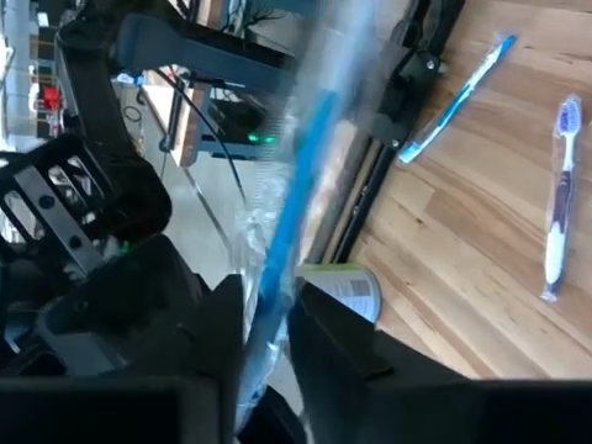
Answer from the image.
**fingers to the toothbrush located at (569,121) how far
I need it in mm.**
About 426 millimeters from the toothbrush located at (569,121).

